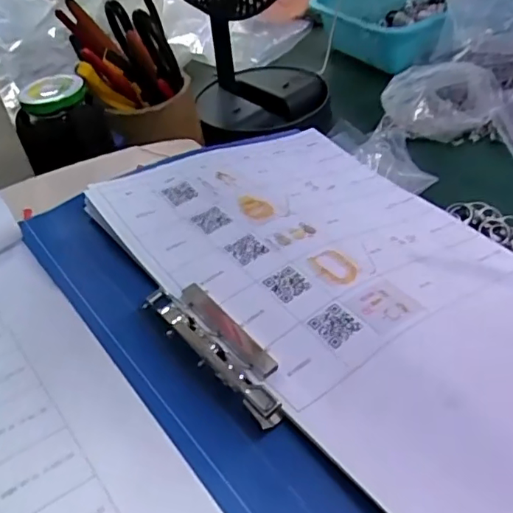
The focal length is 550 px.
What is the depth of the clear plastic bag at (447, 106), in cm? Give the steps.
Edges: (380, 101), (500, 101)
Physical size ~ 12.3 cm
Apparent size = 500 - 380 = 120 px
Depth = focal length * physical size / apparent size = 550 * 12.3 / 120 = 56.4 cm
